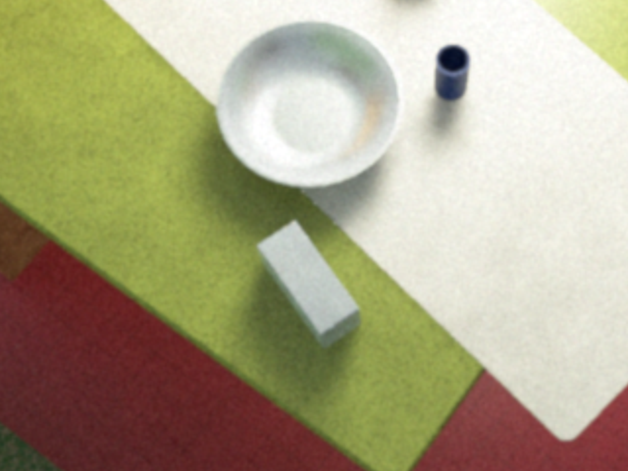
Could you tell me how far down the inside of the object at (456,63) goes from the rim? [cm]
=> 3.7
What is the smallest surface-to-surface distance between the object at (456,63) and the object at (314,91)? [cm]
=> 3.0
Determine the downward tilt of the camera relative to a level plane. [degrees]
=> 69
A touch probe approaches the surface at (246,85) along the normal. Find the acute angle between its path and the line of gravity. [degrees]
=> 42
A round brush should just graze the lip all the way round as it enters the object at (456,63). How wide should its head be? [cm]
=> 2.5
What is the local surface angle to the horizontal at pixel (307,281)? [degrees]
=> 0
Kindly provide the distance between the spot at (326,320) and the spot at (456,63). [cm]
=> 25.9
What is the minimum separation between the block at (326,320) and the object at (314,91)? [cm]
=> 3.2
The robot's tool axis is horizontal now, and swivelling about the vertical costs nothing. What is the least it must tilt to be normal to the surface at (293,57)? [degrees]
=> 55
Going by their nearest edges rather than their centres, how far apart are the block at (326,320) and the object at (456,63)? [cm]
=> 17.5
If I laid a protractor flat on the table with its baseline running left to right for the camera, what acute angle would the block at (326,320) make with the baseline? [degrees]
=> 56
